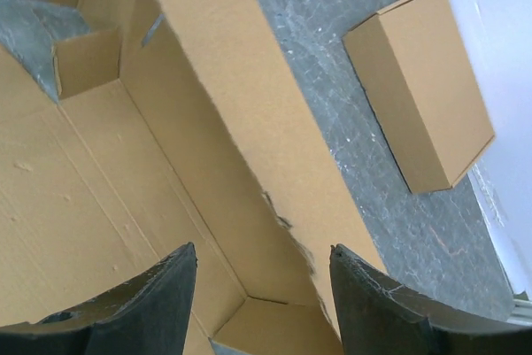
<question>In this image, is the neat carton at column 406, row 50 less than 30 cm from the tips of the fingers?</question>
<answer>No.</answer>
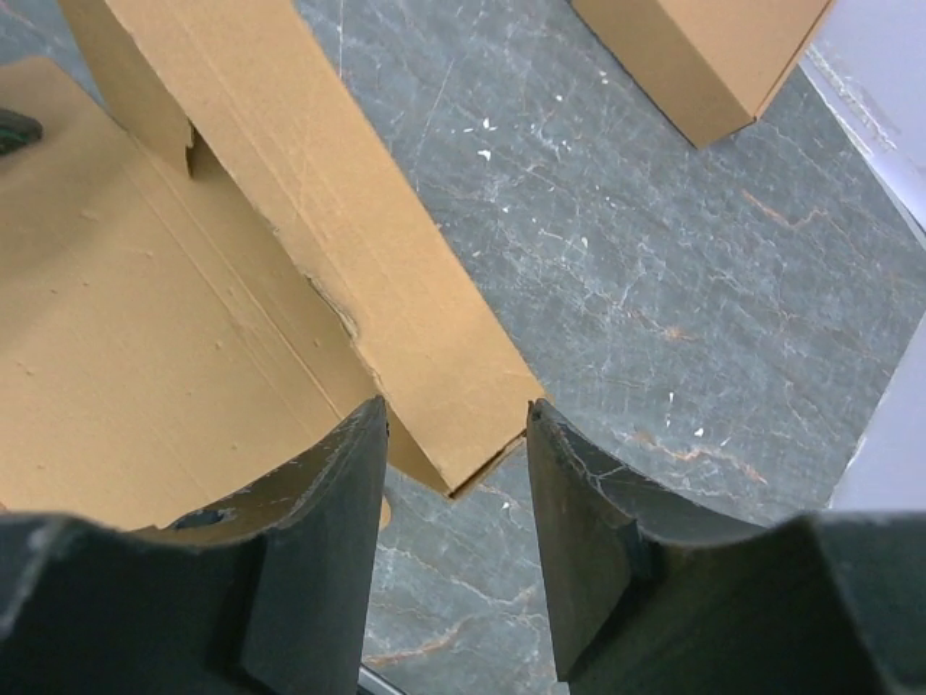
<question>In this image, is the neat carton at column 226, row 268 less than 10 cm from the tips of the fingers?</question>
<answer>No.</answer>
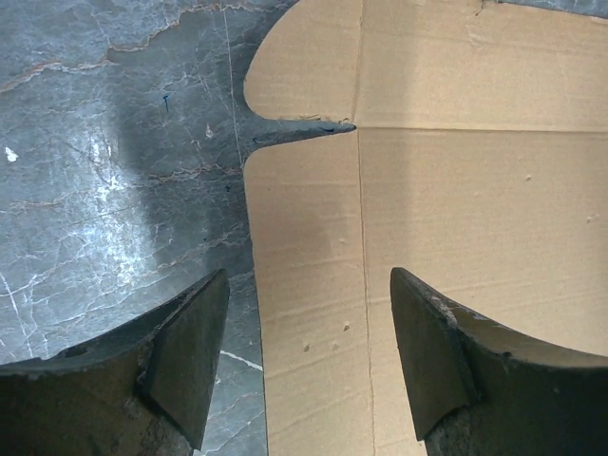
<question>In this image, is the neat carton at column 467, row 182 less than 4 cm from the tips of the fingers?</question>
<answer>No.</answer>
